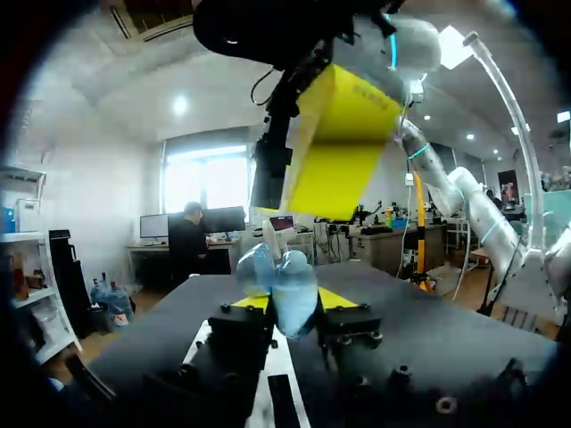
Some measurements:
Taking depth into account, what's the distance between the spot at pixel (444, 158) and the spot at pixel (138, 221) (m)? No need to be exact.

6.2

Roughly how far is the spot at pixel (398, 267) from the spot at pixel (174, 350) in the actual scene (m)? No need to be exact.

1.7

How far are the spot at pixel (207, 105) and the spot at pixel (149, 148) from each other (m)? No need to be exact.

1.6

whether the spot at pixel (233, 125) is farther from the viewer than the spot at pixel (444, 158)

No

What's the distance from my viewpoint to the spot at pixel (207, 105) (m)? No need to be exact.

2.0

